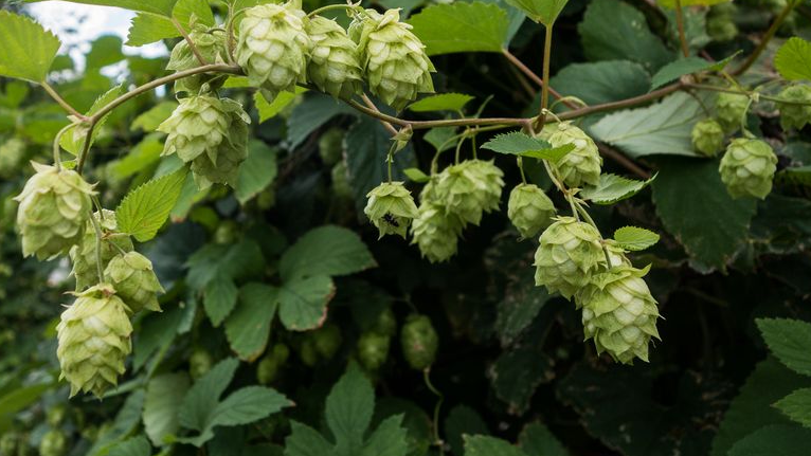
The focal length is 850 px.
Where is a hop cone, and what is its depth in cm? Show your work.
Location: (93, 341)
Opposite edges: (87, 390), (101, 285)
Apparent size = √((101 - 87)² + (390 - 285)²) = 106 px
Physical size ≈ 3.9 cm
Distance = focal length × physical size / apparent size = 850 × 3.9 / 106 = 31.3 cm
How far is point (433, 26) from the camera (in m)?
0.408
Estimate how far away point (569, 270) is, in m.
0.325
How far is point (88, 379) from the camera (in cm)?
31.2
